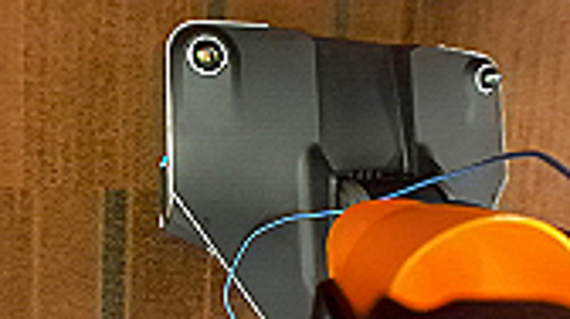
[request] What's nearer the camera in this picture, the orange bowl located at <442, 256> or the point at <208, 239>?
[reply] The orange bowl located at <442, 256>
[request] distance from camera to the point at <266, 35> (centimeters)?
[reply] Approx. 45.9 centimeters
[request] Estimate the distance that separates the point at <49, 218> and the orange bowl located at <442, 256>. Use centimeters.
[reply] Approx. 74.0 centimeters
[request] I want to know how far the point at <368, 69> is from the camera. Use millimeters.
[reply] Approx. 540 millimeters
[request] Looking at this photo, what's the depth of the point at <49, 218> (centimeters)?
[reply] Approx. 63.3 centimeters
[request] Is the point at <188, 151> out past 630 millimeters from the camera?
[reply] No
